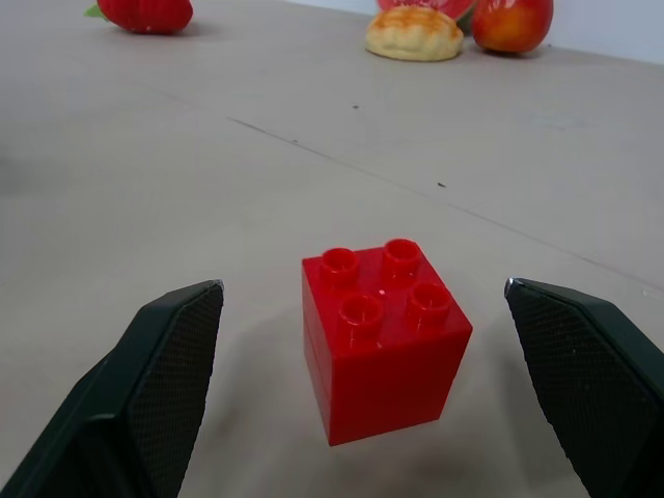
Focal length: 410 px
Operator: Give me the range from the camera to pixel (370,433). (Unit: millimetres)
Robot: 103 mm.
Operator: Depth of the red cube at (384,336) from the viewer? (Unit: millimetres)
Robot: 86 mm.
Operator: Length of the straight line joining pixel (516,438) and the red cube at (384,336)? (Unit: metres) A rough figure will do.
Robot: 0.05 m.
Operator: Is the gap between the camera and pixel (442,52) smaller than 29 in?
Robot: Yes.
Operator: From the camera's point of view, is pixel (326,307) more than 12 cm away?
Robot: No.
